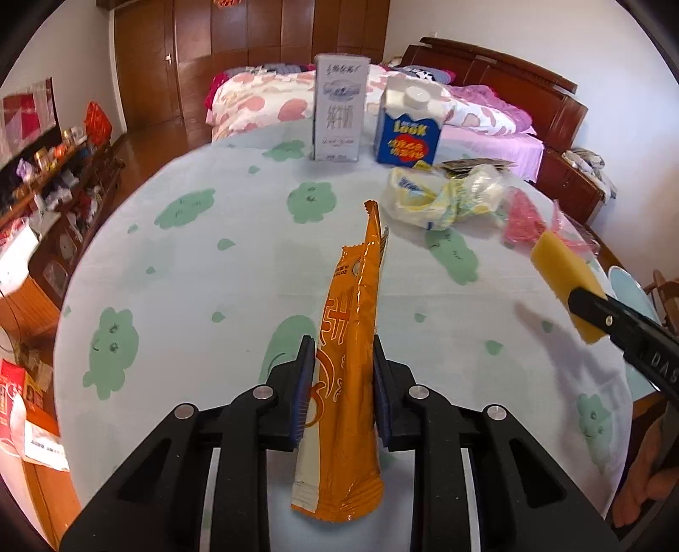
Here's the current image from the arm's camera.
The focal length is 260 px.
[request] depth check: the spot at pixel 373,71 vs the spot at pixel 294,402, which is farther
A) the spot at pixel 294,402 B) the spot at pixel 373,71
[reply] B
[request] I want to know how far the spot at pixel 452,260 is from the camera.
A) 95 mm B) 410 mm C) 197 mm
[reply] C
[request] Who is nearer to the camera, the spot at pixel 305,206 or the spot at pixel 512,134?
A) the spot at pixel 305,206 B) the spot at pixel 512,134
[reply] A
